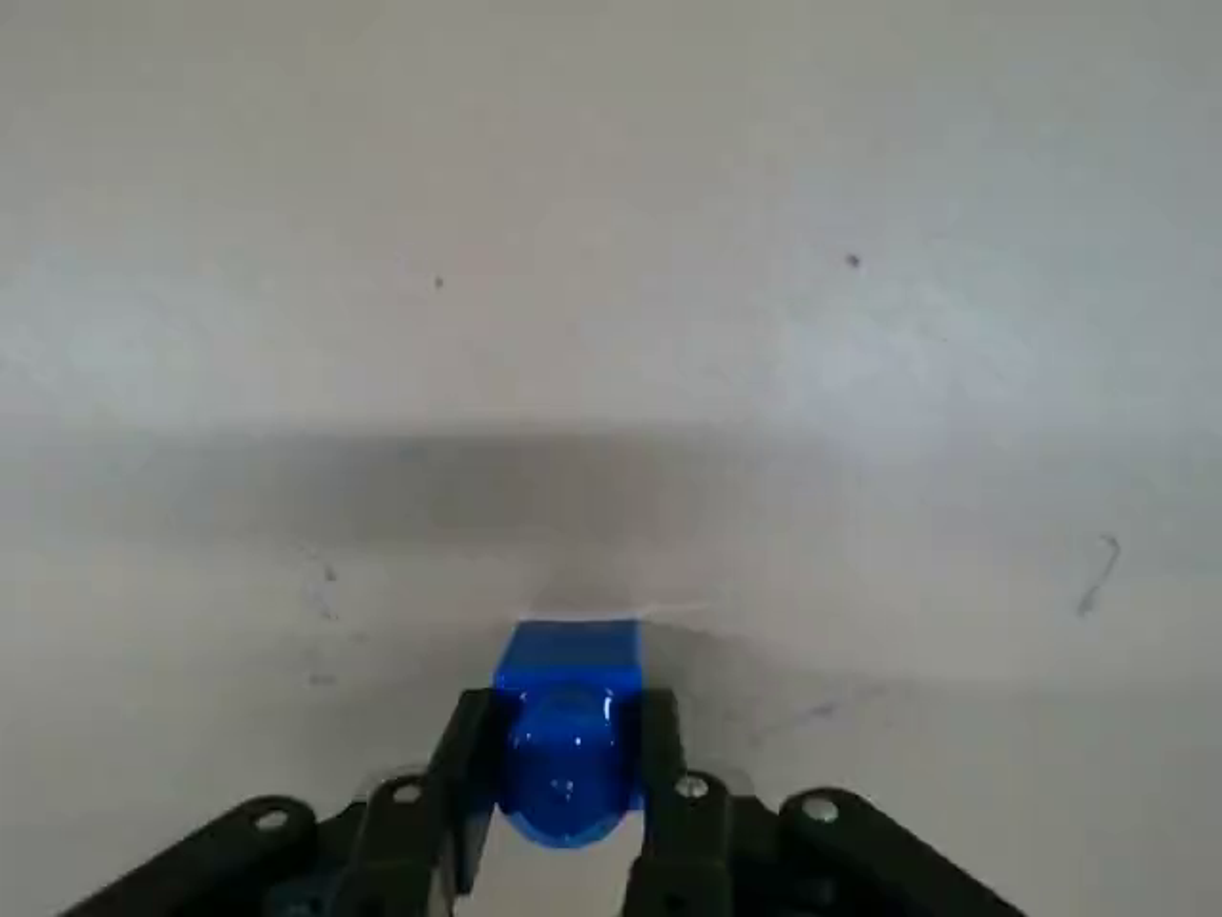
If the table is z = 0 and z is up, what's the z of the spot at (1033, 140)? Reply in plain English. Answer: Measured up from the table, the spot at (1033, 140) is at 0.0 inches.
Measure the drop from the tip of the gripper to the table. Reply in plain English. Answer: The tool tip's height over the table is 1.3 inches.
